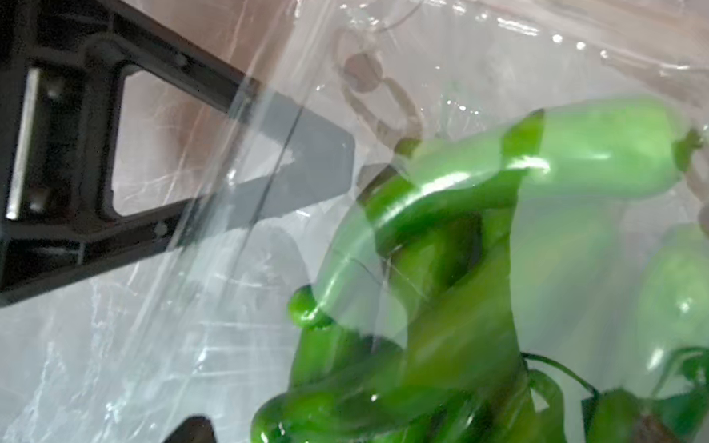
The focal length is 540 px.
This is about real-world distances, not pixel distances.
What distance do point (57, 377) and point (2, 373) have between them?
0.026 m

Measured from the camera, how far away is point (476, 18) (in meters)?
0.190

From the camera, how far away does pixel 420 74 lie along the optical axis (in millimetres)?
194

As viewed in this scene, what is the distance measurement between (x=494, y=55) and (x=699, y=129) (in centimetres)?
7.2

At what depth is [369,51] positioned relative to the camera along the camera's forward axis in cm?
20.3

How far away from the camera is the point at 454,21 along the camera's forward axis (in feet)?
0.633

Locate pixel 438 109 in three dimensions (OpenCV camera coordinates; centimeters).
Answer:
(3.1, -3.8, 19.0)

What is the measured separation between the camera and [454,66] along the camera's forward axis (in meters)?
0.190

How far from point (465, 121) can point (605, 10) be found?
62 millimetres

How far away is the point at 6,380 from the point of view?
9.12 inches

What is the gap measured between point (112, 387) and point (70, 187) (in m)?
0.112

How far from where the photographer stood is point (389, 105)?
7.73 inches

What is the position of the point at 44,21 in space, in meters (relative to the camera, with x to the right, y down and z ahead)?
(-0.065, -0.040, 0.119)

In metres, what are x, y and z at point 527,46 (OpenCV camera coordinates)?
(0.063, -0.059, 0.182)

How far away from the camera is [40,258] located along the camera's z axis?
122 millimetres

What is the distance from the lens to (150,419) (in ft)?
0.680
